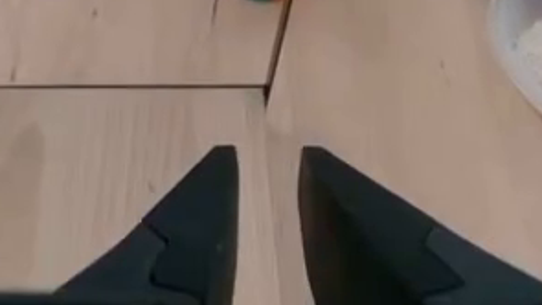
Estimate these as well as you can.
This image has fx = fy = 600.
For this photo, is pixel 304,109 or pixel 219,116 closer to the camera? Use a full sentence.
In this photo, of pixel 304,109 and pixel 219,116, the one closer to the camera is pixel 219,116.
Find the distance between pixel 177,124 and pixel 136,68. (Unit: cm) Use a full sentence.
Measured in 3D, the distance from pixel 177,124 to pixel 136,68 is 8.7 cm.
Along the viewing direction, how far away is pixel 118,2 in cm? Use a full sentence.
Along the camera's viewing axis, pixel 118,2 is 43.0 cm out.
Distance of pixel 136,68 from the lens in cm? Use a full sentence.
In camera coordinates, pixel 136,68 has a depth of 40.5 cm.
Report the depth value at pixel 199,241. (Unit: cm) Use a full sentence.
The distance from the camera to pixel 199,241 comes out to 7.1 cm.
